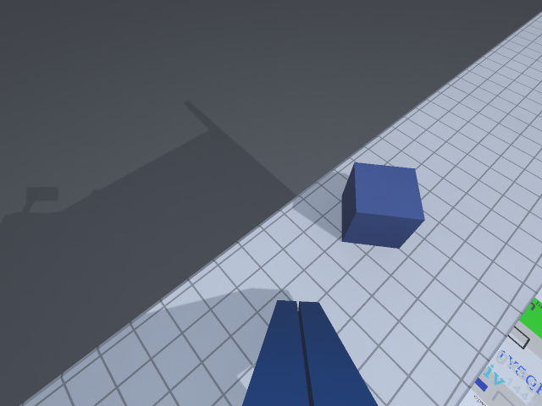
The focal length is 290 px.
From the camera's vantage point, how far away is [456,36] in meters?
2.084

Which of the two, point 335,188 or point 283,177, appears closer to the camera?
point 335,188

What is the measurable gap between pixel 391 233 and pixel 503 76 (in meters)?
0.179

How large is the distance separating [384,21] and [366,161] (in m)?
2.575

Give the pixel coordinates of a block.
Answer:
(380, 205)

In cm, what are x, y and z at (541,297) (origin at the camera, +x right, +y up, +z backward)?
(11.2, -3.9, -12.0)

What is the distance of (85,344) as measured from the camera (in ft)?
3.107

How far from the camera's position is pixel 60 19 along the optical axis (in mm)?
2151

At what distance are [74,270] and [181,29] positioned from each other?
1.816 metres

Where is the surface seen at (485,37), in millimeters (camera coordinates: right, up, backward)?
(1543, 1190, -2082)

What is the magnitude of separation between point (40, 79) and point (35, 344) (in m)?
1.562

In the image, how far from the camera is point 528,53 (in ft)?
0.743

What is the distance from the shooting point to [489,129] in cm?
17.8

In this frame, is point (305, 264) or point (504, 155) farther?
point (504, 155)

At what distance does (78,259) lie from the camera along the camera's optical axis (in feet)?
3.642

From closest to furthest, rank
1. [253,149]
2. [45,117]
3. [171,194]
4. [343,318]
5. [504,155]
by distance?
[343,318], [504,155], [171,194], [253,149], [45,117]

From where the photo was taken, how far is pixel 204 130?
4.959 feet

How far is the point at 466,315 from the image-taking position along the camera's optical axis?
4.59 inches
